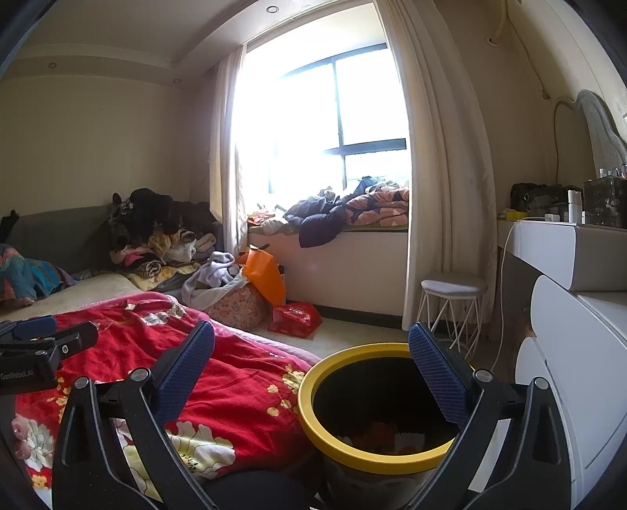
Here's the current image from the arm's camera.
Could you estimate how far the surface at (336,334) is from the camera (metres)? 1.5 m
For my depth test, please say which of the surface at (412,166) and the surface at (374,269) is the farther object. the surface at (374,269)
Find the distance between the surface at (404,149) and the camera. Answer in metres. 1.9 m
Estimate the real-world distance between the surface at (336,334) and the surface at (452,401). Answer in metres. 1.5 m
